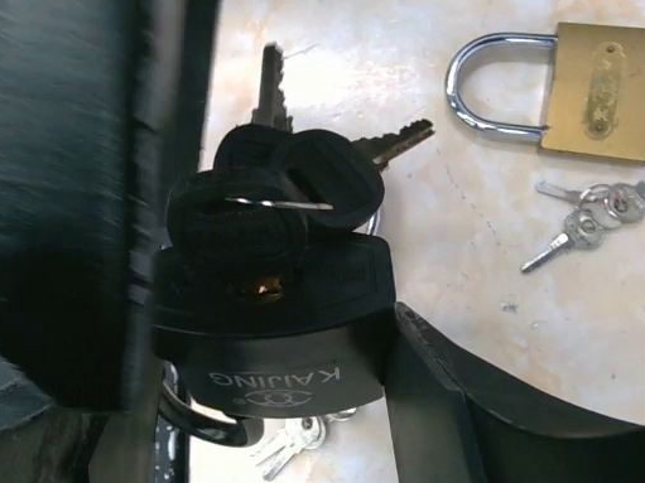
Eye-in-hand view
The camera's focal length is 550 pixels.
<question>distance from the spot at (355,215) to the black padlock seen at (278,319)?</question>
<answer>approx. 2.9 cm</answer>
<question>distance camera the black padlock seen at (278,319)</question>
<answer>approx. 10.8 cm</answer>
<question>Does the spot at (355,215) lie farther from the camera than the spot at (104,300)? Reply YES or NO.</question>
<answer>YES</answer>
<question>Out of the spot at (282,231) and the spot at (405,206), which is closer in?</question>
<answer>the spot at (282,231)</answer>
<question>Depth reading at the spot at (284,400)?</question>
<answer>approx. 12.6 cm</answer>
